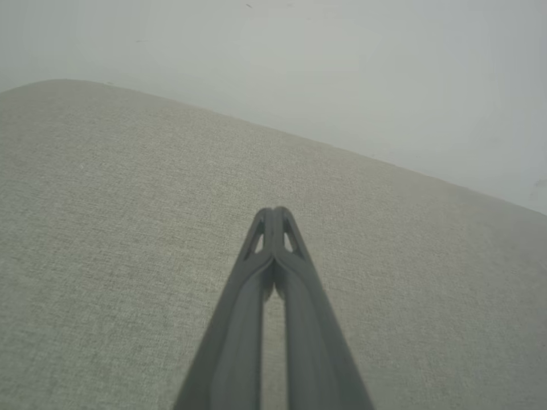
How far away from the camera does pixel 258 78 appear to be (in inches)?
23.74

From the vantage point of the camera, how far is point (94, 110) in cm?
36.5

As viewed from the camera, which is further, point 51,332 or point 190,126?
point 190,126

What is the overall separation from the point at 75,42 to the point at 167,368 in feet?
2.328

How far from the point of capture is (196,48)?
0.577 metres

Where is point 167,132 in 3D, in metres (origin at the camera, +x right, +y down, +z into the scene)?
(-0.137, -0.095, 0.364)

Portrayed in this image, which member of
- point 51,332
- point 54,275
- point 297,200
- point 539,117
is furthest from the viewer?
point 539,117

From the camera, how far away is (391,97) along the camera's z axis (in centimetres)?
60.8

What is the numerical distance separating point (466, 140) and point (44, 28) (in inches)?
39.16

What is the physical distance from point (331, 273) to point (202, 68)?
1.775 ft

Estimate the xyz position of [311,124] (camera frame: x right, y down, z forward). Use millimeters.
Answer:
(92, -194, 657)

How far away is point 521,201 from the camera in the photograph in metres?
0.748

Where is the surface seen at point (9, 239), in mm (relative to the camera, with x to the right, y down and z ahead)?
(-185, 24, 198)

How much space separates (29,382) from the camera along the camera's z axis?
5.85 inches

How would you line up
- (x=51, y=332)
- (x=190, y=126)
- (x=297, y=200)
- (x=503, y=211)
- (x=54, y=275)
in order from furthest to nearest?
(x=503, y=211) → (x=190, y=126) → (x=297, y=200) → (x=54, y=275) → (x=51, y=332)

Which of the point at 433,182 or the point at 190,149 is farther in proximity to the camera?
the point at 433,182

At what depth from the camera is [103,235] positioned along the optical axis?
219 mm

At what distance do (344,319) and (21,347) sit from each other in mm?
208

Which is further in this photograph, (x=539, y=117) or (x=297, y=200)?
(x=539, y=117)

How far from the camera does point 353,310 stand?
9.03 inches

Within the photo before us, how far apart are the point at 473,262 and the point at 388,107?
0.425 metres

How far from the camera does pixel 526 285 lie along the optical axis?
310mm

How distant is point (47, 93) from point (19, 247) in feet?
0.959
